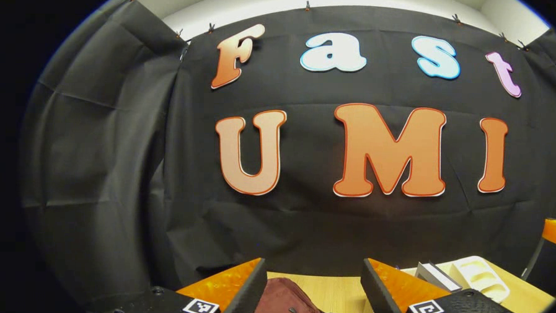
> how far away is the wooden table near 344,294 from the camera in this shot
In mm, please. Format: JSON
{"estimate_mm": 491}
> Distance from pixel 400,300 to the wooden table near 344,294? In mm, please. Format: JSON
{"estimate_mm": 649}
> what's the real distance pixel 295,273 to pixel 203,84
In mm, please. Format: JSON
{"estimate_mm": 979}
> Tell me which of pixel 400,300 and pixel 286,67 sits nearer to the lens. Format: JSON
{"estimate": "pixel 400,300"}
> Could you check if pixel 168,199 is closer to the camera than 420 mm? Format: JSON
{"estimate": false}
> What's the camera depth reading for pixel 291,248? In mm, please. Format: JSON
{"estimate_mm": 652}
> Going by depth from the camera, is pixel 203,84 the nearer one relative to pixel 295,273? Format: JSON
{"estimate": false}
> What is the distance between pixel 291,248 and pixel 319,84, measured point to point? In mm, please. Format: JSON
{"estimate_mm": 660}
